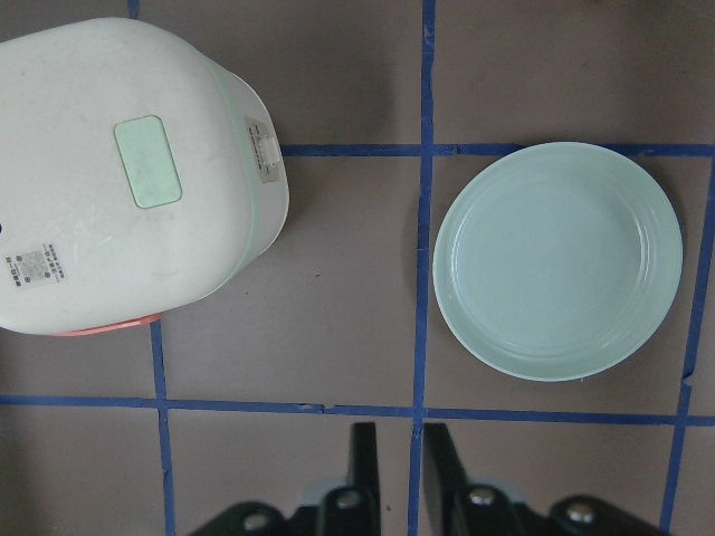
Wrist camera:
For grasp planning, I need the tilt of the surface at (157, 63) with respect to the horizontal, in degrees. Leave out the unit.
24
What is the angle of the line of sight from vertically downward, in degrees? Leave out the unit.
13
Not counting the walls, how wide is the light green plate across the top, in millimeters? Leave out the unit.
187
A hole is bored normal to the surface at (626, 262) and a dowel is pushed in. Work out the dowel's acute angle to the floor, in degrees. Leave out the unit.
87
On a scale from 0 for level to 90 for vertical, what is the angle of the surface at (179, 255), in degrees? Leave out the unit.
15
